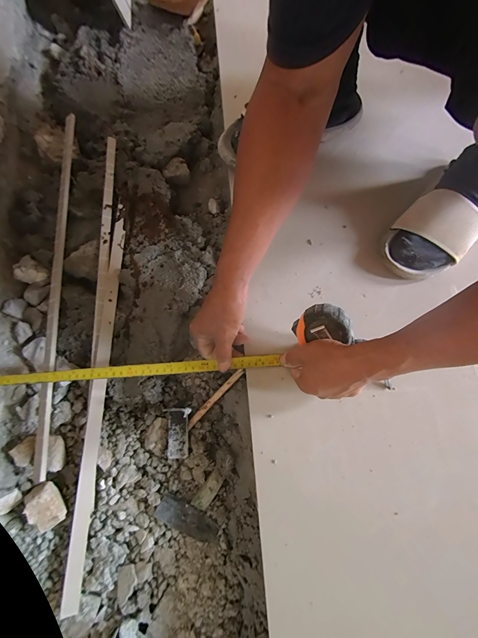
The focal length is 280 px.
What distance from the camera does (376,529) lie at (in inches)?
13.91

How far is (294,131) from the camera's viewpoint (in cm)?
26.6

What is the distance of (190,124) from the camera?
1.761 ft

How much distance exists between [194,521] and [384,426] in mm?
299

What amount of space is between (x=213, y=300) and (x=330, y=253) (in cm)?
22.2

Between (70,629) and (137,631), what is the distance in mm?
85

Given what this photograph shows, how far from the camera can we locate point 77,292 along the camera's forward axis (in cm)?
44.3

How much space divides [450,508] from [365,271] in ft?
1.12

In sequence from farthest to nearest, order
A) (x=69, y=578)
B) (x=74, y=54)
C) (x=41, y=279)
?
(x=74, y=54) > (x=41, y=279) > (x=69, y=578)

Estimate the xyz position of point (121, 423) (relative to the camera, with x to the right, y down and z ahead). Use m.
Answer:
(-0.183, 0.163, 0.433)

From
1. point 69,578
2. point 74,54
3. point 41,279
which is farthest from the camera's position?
point 74,54

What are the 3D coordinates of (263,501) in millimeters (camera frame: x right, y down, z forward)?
(30, 229, 350)

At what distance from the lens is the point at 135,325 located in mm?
445

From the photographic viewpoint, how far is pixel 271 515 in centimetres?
34.7

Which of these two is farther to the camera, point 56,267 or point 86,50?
point 86,50

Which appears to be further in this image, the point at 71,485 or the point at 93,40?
the point at 93,40

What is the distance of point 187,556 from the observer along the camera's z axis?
390 mm

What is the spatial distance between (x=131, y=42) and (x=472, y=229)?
75.1 cm

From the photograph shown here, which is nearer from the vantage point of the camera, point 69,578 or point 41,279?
point 69,578

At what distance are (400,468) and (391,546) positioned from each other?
0.09 meters

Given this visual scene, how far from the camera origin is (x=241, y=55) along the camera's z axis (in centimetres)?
56.4

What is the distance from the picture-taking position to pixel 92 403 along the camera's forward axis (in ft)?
1.33

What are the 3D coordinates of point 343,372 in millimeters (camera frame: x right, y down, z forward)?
(115, 59, 306)
